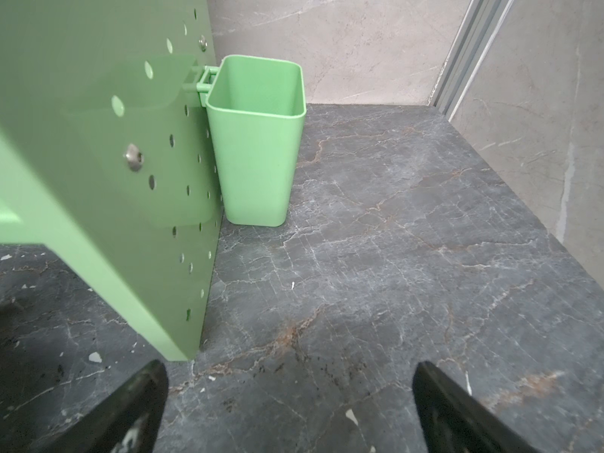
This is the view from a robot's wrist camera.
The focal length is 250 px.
Where's the green cup relative to the claw, left or right? -> Left
Forward distance along the tool axis, fingertips to the green cup? -> About 0.12 m
wrist cam: the green cup above or below the jaws' center line, how far -> 0.05 m up
